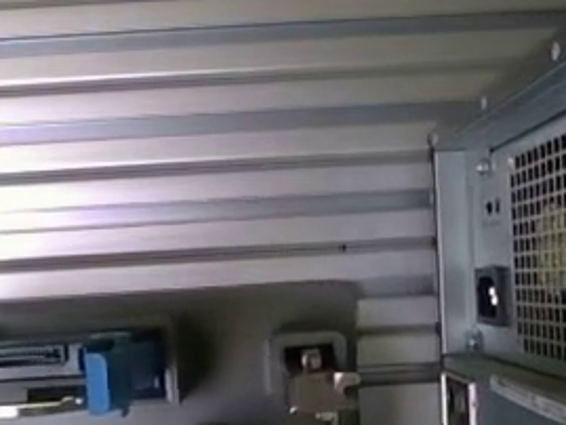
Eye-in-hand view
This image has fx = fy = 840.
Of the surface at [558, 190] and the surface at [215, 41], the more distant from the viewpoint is the surface at [215, 41].
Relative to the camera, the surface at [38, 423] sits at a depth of 36 centimeters.
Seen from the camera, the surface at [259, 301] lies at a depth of 37 centimeters.
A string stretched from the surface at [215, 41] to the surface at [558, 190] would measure 18 centimeters.
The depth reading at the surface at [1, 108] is 38 centimeters.
